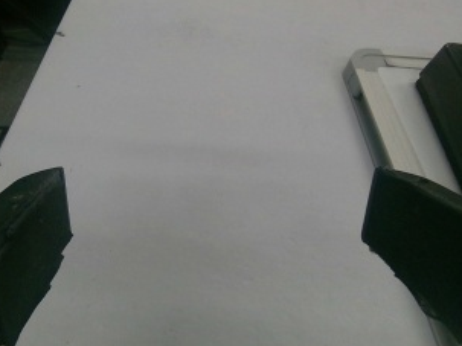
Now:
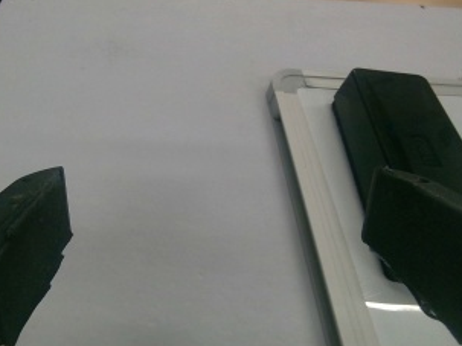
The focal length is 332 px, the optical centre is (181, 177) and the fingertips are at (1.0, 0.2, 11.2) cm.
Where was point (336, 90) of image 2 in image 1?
[421, 68]
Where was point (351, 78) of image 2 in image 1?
[443, 52]
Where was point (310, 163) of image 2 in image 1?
[397, 138]
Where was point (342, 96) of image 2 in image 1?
[429, 73]
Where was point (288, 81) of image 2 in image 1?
[368, 60]
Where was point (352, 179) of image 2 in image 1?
[444, 155]
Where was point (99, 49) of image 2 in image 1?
[174, 30]
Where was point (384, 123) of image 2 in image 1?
out of view
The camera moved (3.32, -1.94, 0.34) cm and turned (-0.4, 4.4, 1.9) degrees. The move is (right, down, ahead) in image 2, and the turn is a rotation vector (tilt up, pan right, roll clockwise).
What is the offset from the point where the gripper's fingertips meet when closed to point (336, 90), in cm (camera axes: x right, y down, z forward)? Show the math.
In image 1: (421, 68)
Lens distortion: small
With the camera's turn undone = (421, 68) rotated by (0.4, -4.4, -1.9) degrees = (381, 64)
Parallax in x = 381 - 336 = 45 px
Pixels from centre = 381 - 181 = 200 px
Depth = (focal length × move right - pixels from centre × move ahead) / parallax = (332 × 3.32 - 200 × 0.34) / 45 = (1102.24 - 68) / 45 = 1034.24 / 45 = 23.0 cm
Right of the camera = (x - centre x) × depth / focal length = (336 - 181) × 23.0 / 332 = 10.7 cm
Down from the camera = (y - centre y) × depth / focal length = (90 - 177) × 23.0 / 332 = -6.0 cm
From the fingertips = (right, down, depth) - fingertips = (10.7, -6.0, 23.0) - (1.0, 0.2, 11.2) = (9.7, -6.2, 11.8) cm
Between the fingers? no
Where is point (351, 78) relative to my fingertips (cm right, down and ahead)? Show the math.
In image 1: (443, 52)
Lens distortion: small
With the camera's turn undone = (443, 52) rotated by (0.4, -4.4, -1.9) degrees = (401, 48)
Parallax in x = 401 - 351 = 50 px
Pixels from centre = 401 - 181 = 220 px
Depth = (focal length × move right - pixels from centre × move ahead) / parallax = (332 × 3.32 - 220 × 0.34) / 50 = (1102.24 - 74.8) / 50 = 1027.44 / 50 = 20.5 cm
Right of the camera = (x - centre x) × depth / focal length = (351 - 181) × 20.5 / 332 = 10.5 cm
Down from the camera = (y - centre y) × depth / focal length = (78 - 177) × 20.5 / 332 = -6.1 cm
From the fingertips = (right, down, depth) - fingertips = (10.5, -6.1, 20.5) - (1.0, 0.2, 11.2) = (9.5, -6.3, 9.3) cm
Between the fingers? no
